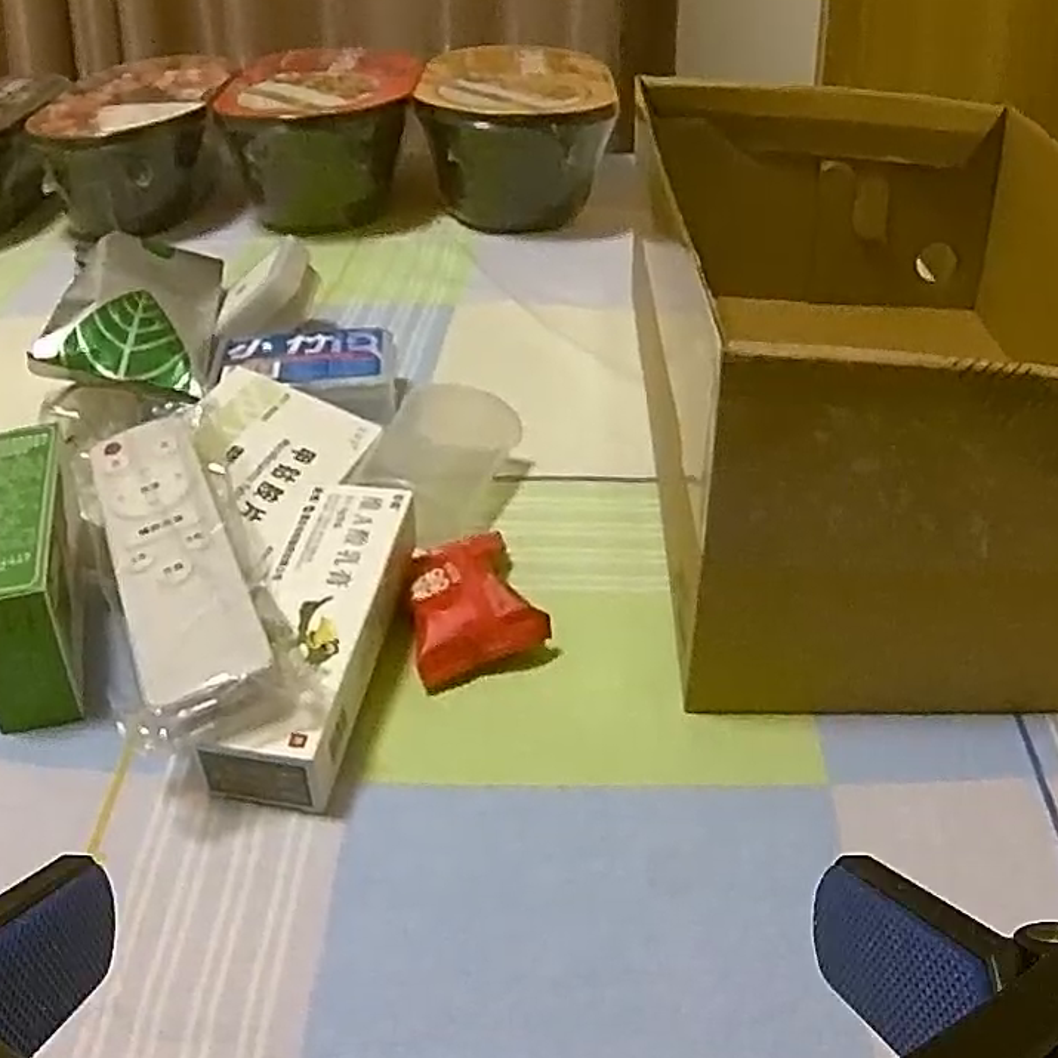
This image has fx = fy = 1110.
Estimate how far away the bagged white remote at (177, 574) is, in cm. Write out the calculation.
Actual size ≈ 4.0 cm
Opposite edges: (117, 596), (235, 554)
Apparent size = √((235 - 117)² + (596 - 554)²) = 125 px
Distance = focal length · actual size / apparent size = 1110 · 4.0 / 125 = 35.5 cm
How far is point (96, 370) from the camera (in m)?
0.477
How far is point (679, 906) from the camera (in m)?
0.298
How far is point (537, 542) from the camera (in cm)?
43.3
